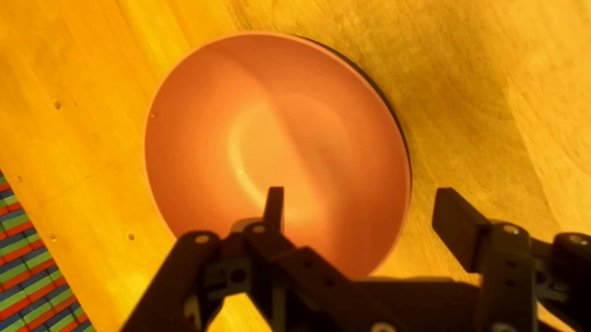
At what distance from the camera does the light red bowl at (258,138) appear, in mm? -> 277
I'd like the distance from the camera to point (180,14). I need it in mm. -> 280
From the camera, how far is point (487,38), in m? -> 0.211
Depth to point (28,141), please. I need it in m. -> 0.395
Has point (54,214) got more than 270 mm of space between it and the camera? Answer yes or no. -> yes
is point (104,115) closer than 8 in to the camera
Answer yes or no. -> no
